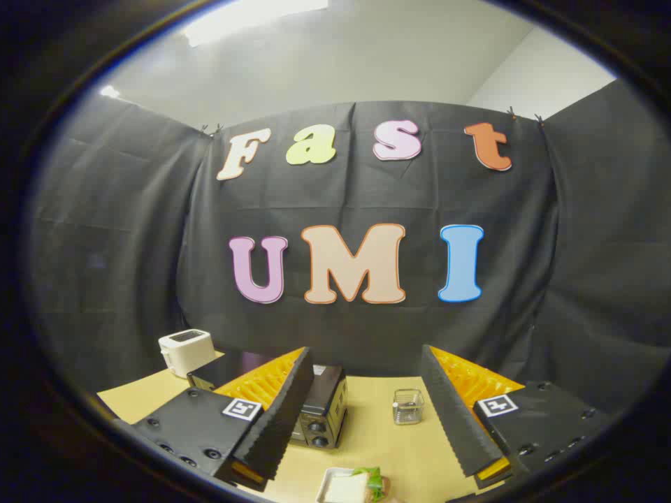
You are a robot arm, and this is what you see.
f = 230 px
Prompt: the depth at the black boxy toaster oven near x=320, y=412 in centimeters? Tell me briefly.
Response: Depth: 32.0 cm.

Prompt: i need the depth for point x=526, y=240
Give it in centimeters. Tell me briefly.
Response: About 61.7 cm from the camera.

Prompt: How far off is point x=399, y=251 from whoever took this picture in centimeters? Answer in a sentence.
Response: I'd say 75.1 cm.

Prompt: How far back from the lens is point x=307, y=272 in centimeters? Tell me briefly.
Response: About 83.1 cm.

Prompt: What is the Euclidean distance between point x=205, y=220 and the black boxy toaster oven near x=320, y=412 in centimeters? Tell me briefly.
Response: Looks like 103.7 cm.

